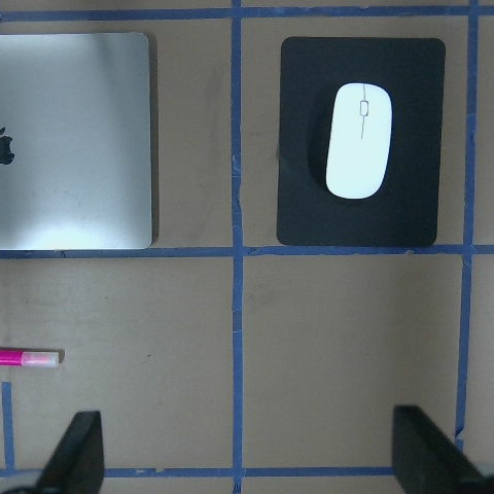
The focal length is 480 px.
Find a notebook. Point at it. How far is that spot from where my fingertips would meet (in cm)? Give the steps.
Where the fingertips would meet: at (244, 419), depth ≈ 16.0 cm
Notebook: at (11, 62), depth ≈ 47.7 cm
Forward = object depth - fingertip depth = 47.7 - 16.0 = 31.7 cm
Right of the fingertips ≈ -20.9 cm
Down from the fingertips ≈ -24.2 cm
Straight-line distance = √(forward² + right² + down²) = √(31.7² + (-20.9)² + (-24.2)²) = 45.0 cm
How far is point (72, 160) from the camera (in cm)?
48.6
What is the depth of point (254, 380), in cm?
51.3
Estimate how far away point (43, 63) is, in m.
0.48
